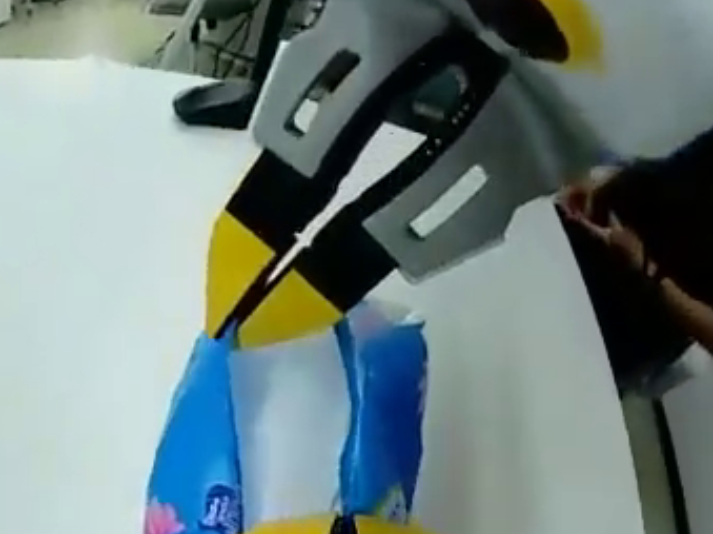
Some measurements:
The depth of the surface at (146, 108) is 38.4 centimetres.
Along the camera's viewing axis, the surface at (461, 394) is 25.5 centimetres out.
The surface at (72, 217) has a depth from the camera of 26.1 centimetres.
